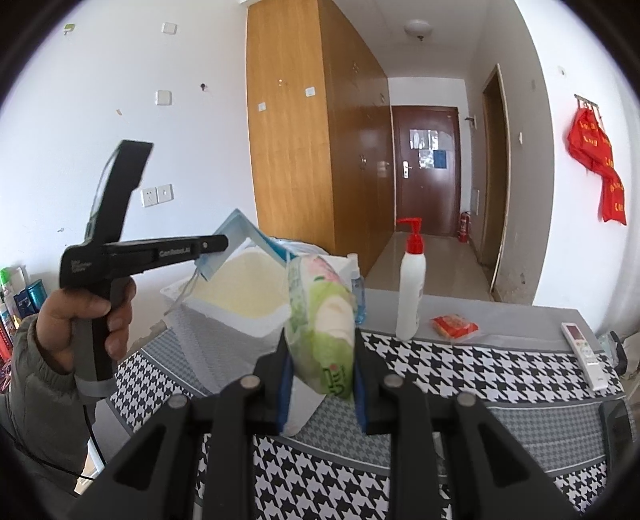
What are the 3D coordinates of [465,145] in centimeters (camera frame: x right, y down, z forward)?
(214.6, -187.5, 281.8)

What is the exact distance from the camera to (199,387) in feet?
1.019

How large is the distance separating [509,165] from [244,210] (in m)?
2.065

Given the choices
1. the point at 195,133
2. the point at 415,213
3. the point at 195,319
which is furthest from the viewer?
the point at 415,213

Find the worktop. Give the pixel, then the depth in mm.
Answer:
(480, 372), 292 mm

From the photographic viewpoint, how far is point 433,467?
42 mm

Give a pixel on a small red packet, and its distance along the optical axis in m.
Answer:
[454,326], 0.370 m

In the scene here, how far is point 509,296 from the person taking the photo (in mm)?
1412

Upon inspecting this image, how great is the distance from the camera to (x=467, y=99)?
243.4 cm

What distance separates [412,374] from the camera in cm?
31.9

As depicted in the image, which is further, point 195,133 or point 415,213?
point 415,213

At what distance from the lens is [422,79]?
2.643 metres

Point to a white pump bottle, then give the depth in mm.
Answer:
[410,296], 357 mm

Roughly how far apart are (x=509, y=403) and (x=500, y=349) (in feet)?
0.391

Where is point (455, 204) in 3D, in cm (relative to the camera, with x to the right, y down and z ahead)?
(206.8, -104.1, 324.8)

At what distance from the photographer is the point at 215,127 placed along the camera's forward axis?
1.195 metres

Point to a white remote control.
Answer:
[584, 354]

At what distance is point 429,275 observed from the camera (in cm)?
231.1

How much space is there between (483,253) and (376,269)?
4.275ft

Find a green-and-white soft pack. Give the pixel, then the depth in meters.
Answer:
[324,324], 0.096 meters

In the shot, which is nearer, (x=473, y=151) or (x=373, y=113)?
(x=373, y=113)

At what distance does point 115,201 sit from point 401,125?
3.949 m
